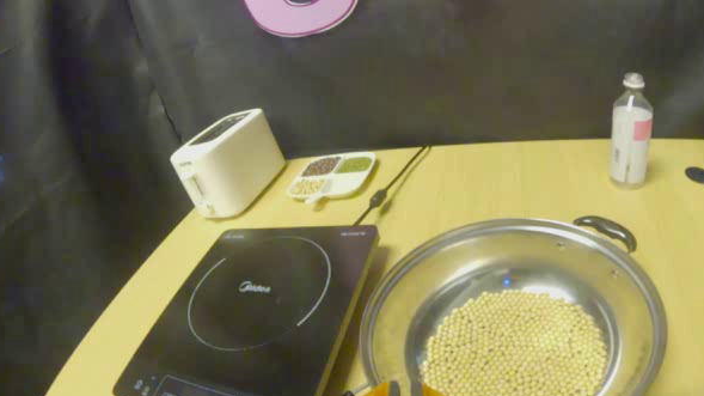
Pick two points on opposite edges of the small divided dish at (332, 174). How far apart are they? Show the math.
True span ≈ 15.7 cm
Opposite edges: (290, 185), (372, 171)
Apparent span = √((372 - 290)² + (185 - 171)²) = 83 px
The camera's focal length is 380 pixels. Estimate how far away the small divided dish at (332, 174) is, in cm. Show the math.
Distance = focal length · true span / apparent span = 380 · 15.7 / 83 = 71.9 cm
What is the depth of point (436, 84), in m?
0.652
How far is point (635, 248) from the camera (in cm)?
42.2
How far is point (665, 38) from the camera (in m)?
0.477
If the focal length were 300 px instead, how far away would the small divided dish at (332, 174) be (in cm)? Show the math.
Distance = focal length · true span / apparent span = 300 · 15.7 / 83 = 56.7 cm
